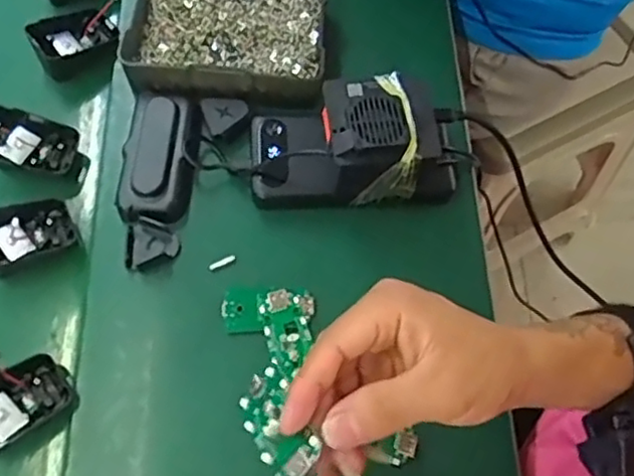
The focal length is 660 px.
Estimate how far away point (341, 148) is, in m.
0.45
